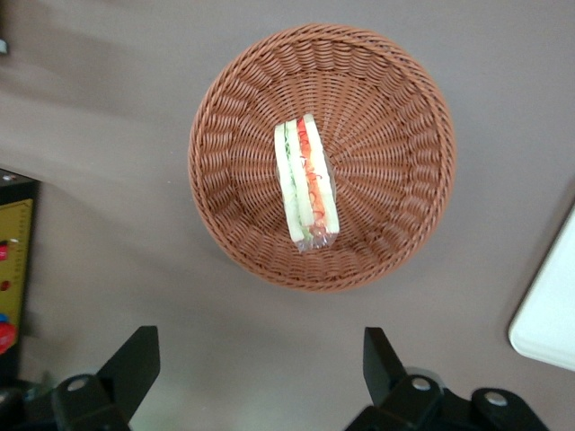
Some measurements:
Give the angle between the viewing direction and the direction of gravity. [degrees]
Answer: 15 deg
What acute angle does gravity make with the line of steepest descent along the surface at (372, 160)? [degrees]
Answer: 81 deg
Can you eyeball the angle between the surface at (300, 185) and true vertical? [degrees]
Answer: 49 deg
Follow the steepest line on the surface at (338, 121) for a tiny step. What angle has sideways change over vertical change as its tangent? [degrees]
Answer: 74 deg
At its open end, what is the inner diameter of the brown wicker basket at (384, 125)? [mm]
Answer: 275 mm
